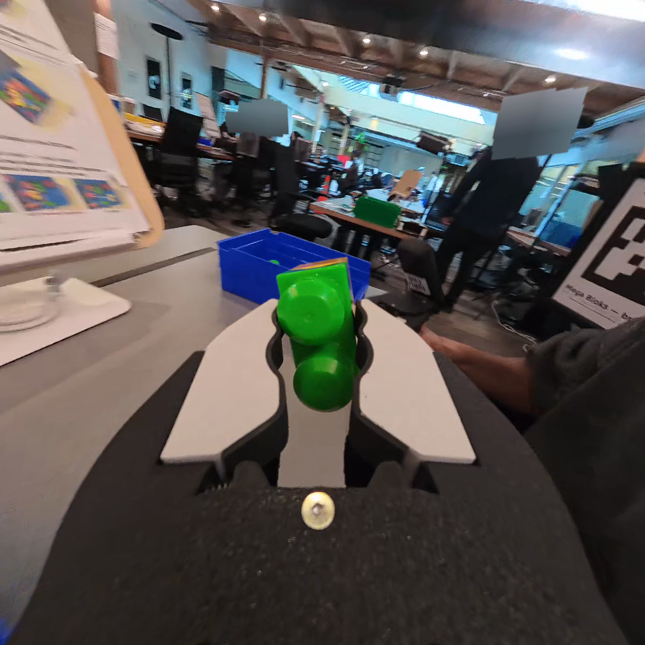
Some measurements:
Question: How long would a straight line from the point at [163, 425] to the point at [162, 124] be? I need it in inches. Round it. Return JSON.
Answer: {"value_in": 141}

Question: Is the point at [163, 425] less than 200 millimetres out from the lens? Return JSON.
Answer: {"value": true}

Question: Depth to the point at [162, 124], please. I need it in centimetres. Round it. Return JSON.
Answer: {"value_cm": 264}

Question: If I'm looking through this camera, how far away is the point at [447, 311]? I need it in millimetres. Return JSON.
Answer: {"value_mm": 2717}

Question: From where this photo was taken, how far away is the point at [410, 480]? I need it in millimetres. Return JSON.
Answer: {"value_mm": 65}

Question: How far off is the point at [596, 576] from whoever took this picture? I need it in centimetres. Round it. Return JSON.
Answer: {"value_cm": 24}

